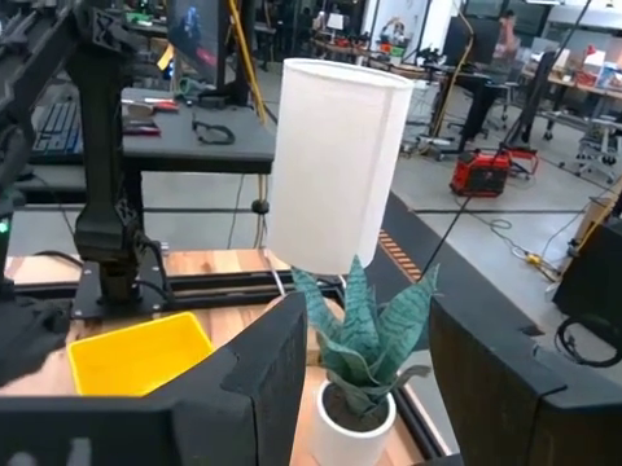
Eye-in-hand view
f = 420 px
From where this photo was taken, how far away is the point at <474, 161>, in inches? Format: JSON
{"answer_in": 140.0}
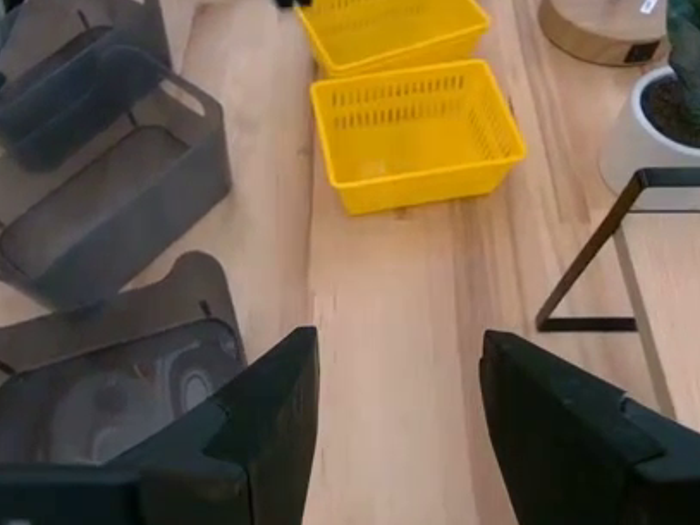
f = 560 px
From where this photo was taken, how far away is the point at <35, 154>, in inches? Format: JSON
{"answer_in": 18.1}
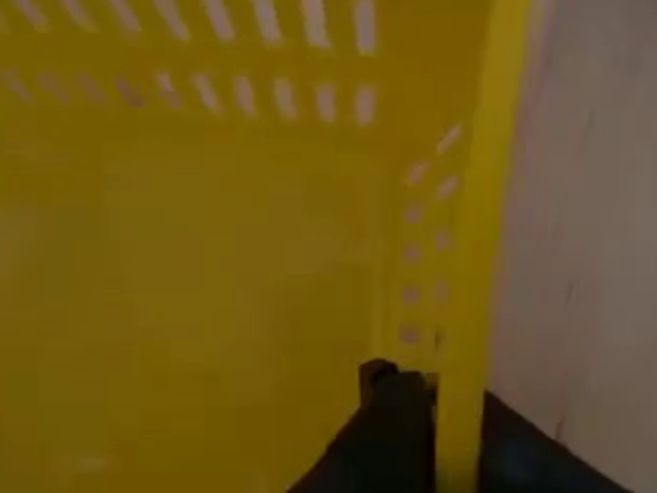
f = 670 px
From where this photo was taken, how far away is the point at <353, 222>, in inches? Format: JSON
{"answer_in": 5.7}
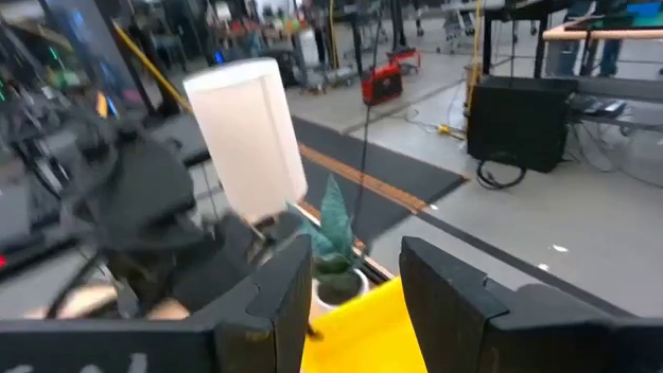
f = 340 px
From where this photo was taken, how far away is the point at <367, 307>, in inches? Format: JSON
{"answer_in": 15.5}
